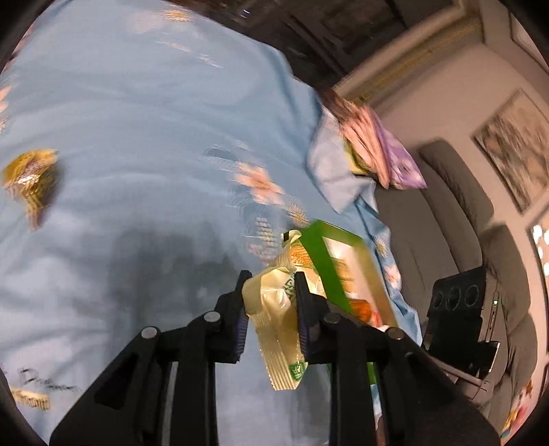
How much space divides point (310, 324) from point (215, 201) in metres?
0.262

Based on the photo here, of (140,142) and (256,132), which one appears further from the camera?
(256,132)

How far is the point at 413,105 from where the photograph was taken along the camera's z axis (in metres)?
1.018

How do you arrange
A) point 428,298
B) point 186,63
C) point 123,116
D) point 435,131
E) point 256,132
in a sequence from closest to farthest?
point 123,116, point 186,63, point 256,132, point 428,298, point 435,131

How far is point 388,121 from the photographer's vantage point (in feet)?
3.780

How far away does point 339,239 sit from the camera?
42.8cm

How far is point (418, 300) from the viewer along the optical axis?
2.013ft

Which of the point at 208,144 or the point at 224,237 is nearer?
the point at 224,237

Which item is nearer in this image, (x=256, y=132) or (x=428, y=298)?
(x=256, y=132)

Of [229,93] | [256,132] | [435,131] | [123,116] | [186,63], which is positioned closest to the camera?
[123,116]

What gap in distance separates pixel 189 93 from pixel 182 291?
0.409 m

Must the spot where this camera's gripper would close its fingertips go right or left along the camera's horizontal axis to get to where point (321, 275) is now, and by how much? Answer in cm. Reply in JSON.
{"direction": "right", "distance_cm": 6.8}

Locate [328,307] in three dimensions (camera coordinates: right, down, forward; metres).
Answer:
(0.024, 0.036, 0.086)

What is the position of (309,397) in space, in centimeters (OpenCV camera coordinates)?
(4.6, 23.0, 20.6)

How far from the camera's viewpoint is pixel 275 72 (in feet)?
1.525

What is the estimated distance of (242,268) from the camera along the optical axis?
27.1cm

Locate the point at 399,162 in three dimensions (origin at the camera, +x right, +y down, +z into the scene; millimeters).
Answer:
(541, -270, 768)

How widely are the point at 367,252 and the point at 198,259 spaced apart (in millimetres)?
360

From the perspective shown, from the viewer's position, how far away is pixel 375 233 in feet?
2.170

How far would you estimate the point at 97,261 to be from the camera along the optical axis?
14.5 centimetres

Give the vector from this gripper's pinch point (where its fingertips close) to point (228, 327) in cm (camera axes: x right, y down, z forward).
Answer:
(-1.8, 0.5, -5.7)

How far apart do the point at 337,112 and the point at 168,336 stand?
726 millimetres

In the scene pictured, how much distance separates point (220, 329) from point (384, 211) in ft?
2.662

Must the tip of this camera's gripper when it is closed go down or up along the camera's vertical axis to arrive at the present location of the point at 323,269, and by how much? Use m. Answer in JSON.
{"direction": "down", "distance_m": 0.030}

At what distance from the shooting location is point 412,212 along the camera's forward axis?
0.744 meters

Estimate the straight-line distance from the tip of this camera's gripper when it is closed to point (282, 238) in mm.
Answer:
236
